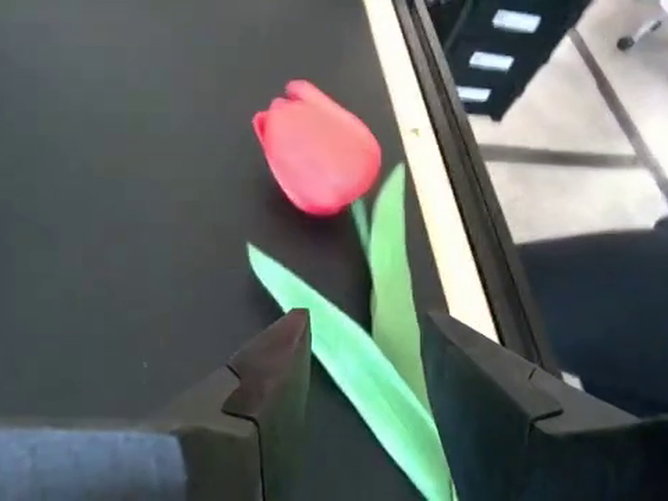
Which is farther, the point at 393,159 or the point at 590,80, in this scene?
the point at 590,80

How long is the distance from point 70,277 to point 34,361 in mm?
26

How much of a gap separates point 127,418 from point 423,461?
85 millimetres

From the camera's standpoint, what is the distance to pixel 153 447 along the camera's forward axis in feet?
0.112

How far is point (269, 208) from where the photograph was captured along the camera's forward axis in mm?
169

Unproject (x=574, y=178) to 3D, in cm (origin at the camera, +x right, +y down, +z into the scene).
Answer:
(72.7, -21.8, 136.8)

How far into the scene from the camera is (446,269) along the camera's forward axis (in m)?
0.174

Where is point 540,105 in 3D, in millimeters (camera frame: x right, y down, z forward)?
(690, -487, 1510)

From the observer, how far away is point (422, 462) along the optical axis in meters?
0.131

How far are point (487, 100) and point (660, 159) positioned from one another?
1.436 metres

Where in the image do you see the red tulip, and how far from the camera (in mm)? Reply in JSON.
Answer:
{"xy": [316, 148], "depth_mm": 150}

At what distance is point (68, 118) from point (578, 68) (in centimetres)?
193.7

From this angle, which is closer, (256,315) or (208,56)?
(256,315)

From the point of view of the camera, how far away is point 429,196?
0.626 feet

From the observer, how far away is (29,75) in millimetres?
170

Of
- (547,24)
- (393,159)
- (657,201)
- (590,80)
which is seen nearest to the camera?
(393,159)

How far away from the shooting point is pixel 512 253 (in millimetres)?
186

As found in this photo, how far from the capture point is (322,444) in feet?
0.436
